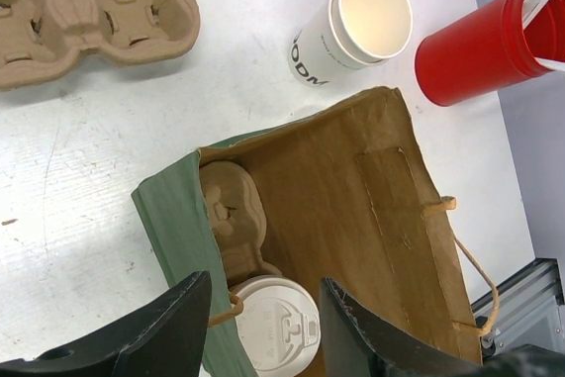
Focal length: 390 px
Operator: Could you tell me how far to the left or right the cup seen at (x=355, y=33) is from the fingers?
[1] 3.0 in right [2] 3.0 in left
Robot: [1] 3.0 in right
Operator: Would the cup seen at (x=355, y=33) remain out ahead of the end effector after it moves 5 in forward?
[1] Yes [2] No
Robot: [1] Yes
